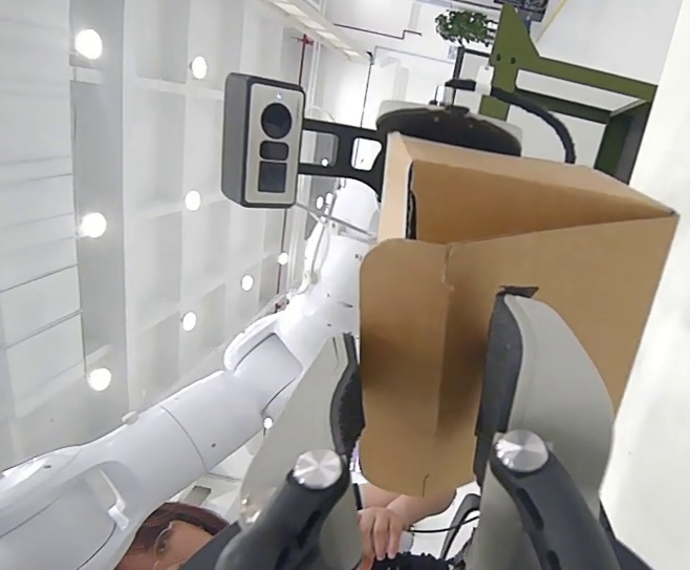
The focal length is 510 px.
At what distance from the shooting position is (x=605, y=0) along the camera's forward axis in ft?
10.13

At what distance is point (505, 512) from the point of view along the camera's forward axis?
0.259 feet

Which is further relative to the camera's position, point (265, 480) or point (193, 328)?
point (193, 328)

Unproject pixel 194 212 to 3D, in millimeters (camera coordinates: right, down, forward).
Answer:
(-1575, -718, 5598)

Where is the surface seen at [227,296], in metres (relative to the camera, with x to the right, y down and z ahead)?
(-1.435, 0.166, 6.285)

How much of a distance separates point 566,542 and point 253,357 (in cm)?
49.1

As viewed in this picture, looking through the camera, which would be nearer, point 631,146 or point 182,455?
point 182,455

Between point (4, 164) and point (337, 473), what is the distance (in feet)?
15.56

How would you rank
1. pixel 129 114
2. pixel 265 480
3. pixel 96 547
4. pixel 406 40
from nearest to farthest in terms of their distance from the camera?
pixel 265 480 → pixel 96 547 → pixel 129 114 → pixel 406 40

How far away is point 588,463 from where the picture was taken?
86 mm

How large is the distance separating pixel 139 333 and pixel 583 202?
5485 mm

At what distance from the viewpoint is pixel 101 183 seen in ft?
15.51

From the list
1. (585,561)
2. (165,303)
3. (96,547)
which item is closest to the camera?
(585,561)

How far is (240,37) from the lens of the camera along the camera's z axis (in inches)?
230.20

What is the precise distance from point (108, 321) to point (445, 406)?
5251 mm

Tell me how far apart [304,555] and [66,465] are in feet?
1.59

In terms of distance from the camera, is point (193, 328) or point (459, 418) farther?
point (193, 328)

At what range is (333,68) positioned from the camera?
6.79 meters

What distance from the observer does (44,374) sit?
177.09 inches

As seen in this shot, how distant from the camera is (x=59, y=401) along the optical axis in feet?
15.21

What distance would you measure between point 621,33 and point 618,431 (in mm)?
2990

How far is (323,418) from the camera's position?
0.328ft

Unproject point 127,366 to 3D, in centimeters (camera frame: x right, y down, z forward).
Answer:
(-204.3, 78.3, 497.0)
